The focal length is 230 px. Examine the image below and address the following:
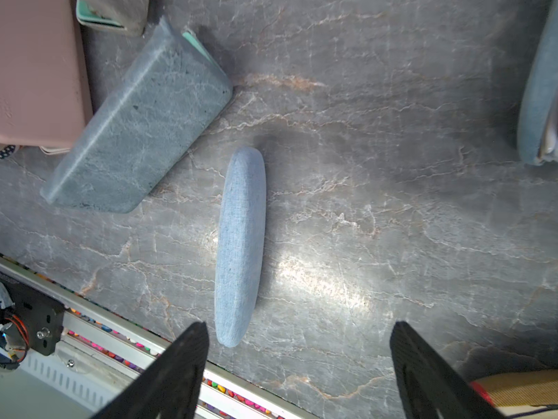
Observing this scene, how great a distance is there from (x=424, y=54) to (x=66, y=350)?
1.680ft

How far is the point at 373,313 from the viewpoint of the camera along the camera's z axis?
22.1 cm

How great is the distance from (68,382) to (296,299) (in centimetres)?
33.8

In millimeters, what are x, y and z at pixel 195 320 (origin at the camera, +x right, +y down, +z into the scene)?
(-93, 116, 275)

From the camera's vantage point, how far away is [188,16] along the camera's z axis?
0.23 meters

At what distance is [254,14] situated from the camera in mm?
217

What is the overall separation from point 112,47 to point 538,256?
44.6cm

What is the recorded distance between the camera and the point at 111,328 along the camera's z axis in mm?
312

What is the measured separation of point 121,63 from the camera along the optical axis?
258 mm

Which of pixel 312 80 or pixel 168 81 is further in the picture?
pixel 312 80

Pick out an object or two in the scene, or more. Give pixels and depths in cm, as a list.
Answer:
- shut blue case (240, 247): 18.3 cm

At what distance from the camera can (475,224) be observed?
19.0 cm

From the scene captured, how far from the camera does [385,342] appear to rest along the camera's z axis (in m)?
0.22

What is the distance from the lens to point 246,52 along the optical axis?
0.730 feet

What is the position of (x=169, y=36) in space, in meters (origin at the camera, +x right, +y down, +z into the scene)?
(-0.070, -0.104, 0.154)

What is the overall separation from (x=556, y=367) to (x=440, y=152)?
0.20 m

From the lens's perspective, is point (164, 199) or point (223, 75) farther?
point (164, 199)

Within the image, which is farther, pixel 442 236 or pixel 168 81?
pixel 442 236
